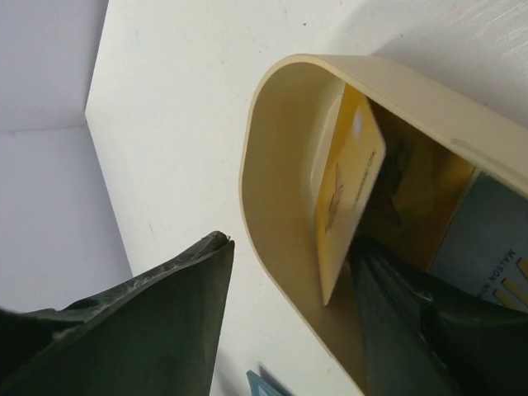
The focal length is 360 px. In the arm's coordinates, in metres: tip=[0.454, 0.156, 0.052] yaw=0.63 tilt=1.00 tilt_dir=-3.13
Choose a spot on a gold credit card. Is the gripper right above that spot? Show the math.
Gold credit card: at (358, 146)
Spot straight below the gripper: (317, 229)
Gap right in the picture: about 0.032 m
Gap up in the picture: about 0.046 m
Picture right, in the arm's axes = (cos(yaw), sin(yaw)) = (cos(0.63), sin(0.63)) = (0.808, 0.589)
Picture up, in the arm's axes = (-sin(yaw), cos(yaw)) = (-0.589, 0.808)
Move = gap right * picture right + gap up * picture up = 0.032 * (0.808, 0.589) + 0.046 * (-0.589, 0.808) = (-0.001, 0.056) m
Target = tip + move = (0.454, 0.156) + (-0.001, 0.056) = (0.453, 0.212) m
Length of the move = sqrt((-0.001)^2 + 0.056^2) = 0.056 m
Lined up (within 0.02 m)? 0.056 >= 0.02, so no
